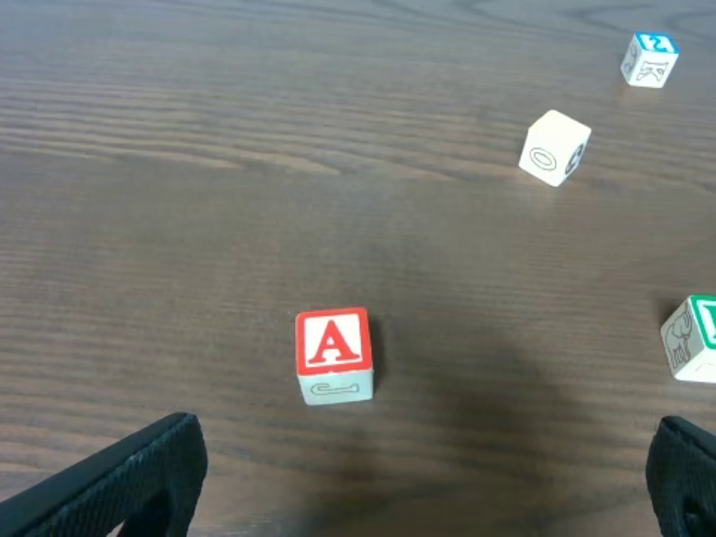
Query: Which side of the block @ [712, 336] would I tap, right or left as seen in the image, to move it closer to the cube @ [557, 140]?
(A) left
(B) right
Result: (B)
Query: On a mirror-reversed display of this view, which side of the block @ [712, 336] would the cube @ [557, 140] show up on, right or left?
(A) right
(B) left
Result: (A)
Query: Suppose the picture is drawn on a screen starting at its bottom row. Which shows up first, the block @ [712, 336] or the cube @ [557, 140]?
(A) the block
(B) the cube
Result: (A)
